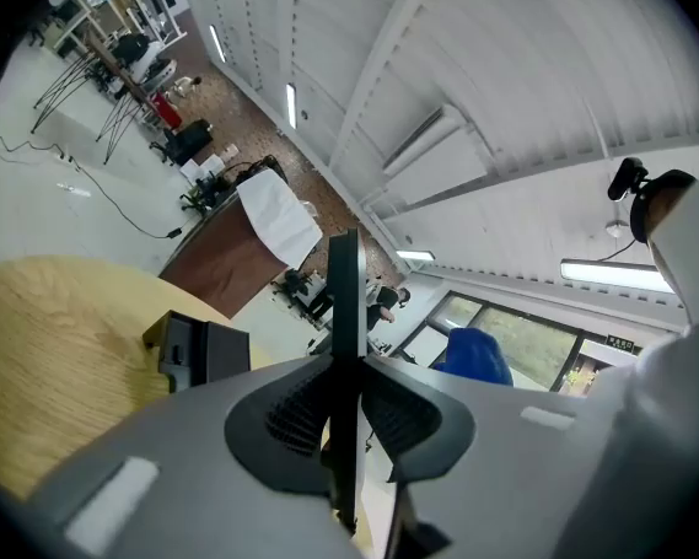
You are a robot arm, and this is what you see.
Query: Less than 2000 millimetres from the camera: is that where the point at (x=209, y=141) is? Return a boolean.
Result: false
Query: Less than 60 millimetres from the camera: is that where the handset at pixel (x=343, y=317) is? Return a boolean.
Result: false
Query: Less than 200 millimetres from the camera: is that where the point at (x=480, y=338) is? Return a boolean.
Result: true
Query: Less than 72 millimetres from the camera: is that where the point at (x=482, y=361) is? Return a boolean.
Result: false
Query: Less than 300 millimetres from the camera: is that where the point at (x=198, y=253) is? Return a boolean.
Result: false
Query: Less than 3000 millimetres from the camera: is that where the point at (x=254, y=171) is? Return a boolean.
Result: true
